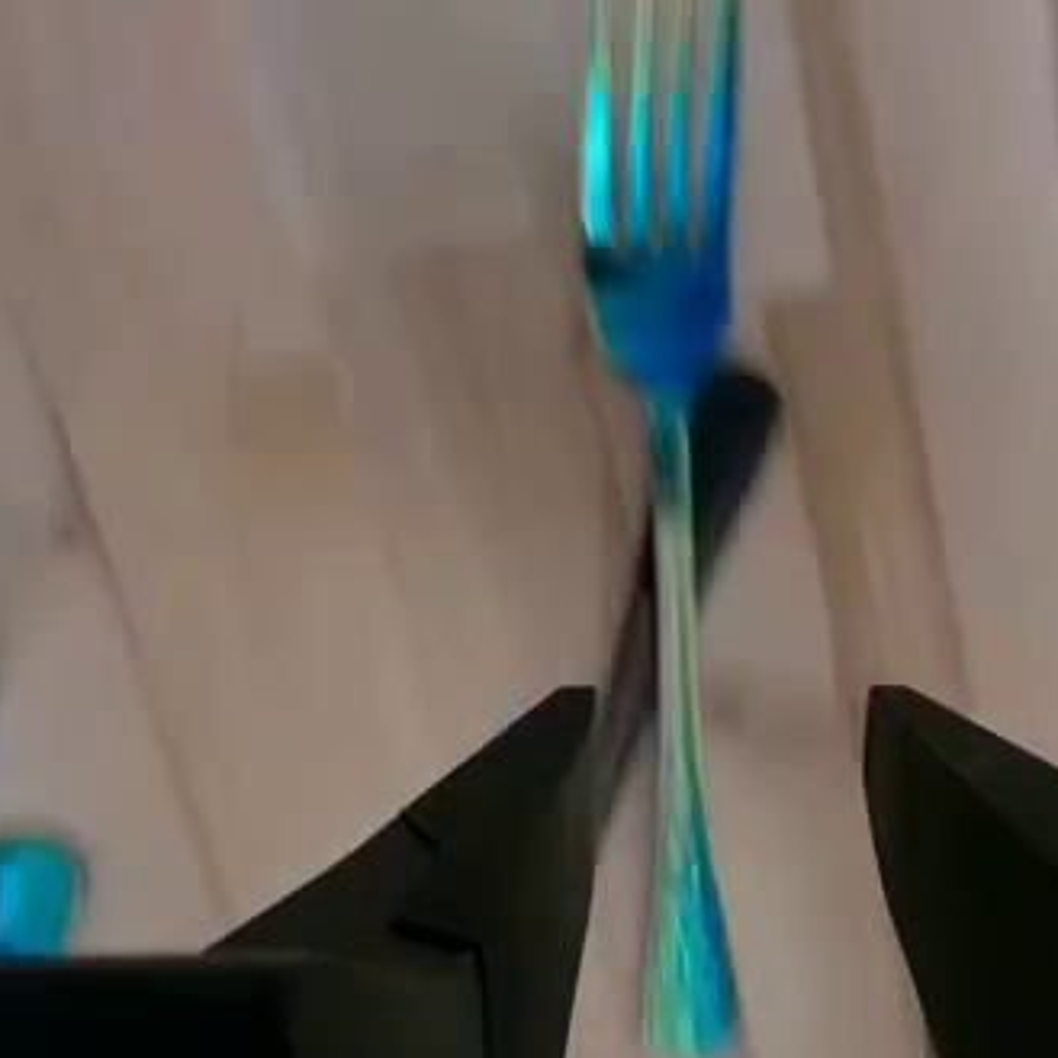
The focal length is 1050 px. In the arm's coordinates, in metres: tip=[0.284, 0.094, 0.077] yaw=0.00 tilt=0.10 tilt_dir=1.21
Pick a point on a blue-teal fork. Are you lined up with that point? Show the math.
Blue-teal fork: at (670, 538)
Spot straight below the gripper: (701, 545)
Offset right in the image ≈ -0.005 m
Offset up in the image ≈ 0.001 m
Image right, in the arm's axes = (cos(yaw), sin(yaw)) = (cos(0.00), sin(0.00)) = (1.000, 0.000)
Image up, in the arm's axes = (-sin(yaw), cos(yaw)) = (0.000, 1.000)
Move = offset right · image right + offset up · image up = -0.005 · (1.000, 0.000) + 0.001 · (0.000, 1.000) = (-0.005, 0.001) m
Target = tip + move = (0.284, 0.094) + (-0.005, 0.001) = (0.279, 0.095) m
Distance to move = √((-0.005)² + 0.001²) = 0.005 m
Lined up (within 0.02 m)? 0.005 < 0.02, so yes
